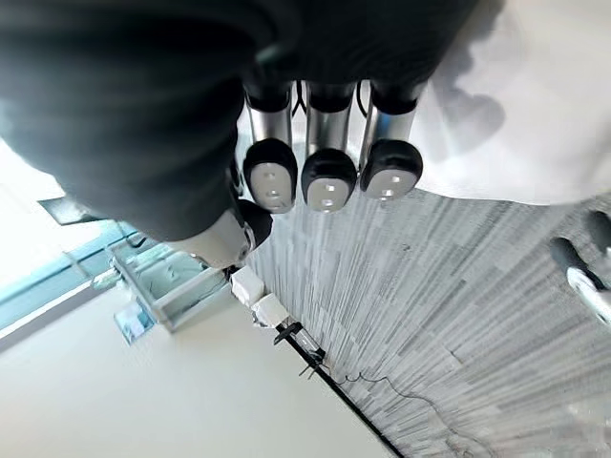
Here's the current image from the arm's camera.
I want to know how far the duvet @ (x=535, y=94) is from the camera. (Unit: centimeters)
17.5 cm.
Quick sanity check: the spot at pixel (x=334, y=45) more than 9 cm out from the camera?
No.
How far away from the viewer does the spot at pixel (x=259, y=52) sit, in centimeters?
7.5 cm.
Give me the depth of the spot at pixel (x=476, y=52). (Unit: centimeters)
17.9 cm.
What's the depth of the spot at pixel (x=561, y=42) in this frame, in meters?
0.154 m.
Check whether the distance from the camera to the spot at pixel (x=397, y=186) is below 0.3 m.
Yes.
